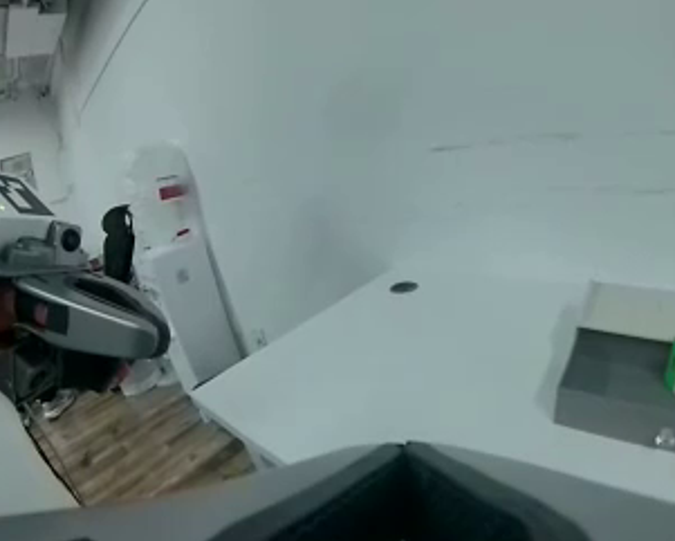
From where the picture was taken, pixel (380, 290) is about 0.791 metres away.
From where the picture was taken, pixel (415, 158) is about 0.767 metres away.
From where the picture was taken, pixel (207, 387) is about 0.541 metres away.
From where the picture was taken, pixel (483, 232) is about 0.710 metres away.
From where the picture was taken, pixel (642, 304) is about 0.350 metres away.
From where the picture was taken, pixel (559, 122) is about 0.527 metres away.
